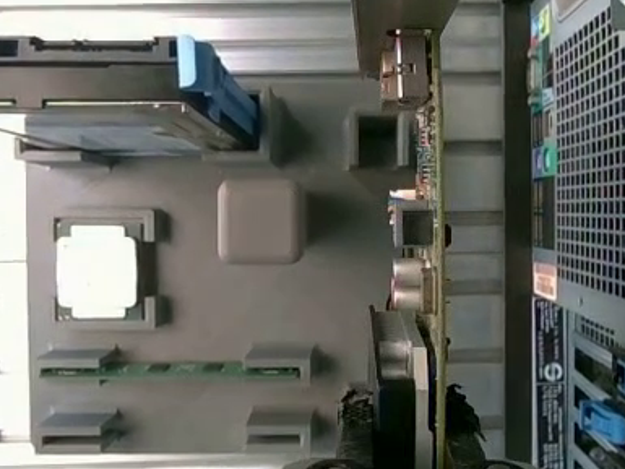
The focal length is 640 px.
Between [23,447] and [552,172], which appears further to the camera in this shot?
[23,447]

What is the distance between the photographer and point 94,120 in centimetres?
23.8

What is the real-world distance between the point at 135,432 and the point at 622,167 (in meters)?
0.290

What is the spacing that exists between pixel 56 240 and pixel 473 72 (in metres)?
0.247

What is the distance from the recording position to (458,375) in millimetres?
362

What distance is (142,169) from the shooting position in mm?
363

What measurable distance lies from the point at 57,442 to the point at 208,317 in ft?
0.328

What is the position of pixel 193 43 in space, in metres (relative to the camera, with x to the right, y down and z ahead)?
(-0.036, -0.059, 0.200)

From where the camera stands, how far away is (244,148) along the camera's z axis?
31.7cm

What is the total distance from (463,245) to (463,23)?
0.416ft

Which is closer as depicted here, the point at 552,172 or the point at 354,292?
the point at 552,172

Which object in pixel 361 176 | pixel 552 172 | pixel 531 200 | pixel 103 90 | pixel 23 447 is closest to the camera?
pixel 103 90

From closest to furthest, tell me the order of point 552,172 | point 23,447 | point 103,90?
point 103,90 → point 552,172 → point 23,447

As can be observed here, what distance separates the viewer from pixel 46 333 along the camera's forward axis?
0.369 meters

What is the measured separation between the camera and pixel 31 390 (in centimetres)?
37.1

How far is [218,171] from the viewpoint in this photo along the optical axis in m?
0.360

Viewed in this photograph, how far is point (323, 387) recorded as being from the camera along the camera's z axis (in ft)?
1.187

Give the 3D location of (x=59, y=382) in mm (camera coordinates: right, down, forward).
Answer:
(-130, 76, 344)

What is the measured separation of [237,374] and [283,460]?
64mm

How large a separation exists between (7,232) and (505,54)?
296 mm

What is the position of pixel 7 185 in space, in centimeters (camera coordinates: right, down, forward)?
(-17.1, -2.8, 37.7)

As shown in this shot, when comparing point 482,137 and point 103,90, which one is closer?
point 103,90

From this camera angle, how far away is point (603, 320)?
24.2cm
